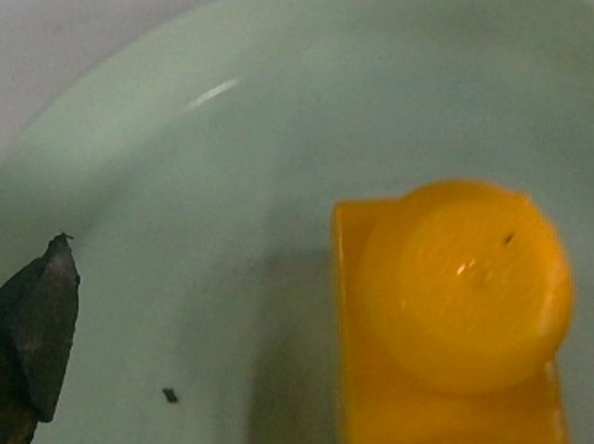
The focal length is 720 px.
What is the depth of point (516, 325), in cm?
8.7
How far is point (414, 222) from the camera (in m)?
0.090
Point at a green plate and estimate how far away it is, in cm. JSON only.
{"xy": [165, 197], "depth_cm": 14.2}
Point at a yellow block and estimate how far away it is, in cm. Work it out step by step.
Pixel: (457, 357)
Opposite edges: (342, 372), (557, 355)
Span in the image = √((557 - 342)² + (372 - 355)²) = 216 px
True span ≈ 2.6 cm
Depth = focal length · true span / span in the image = 720 · 2.6 / 216 = 8.7 cm
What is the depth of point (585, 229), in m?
0.143
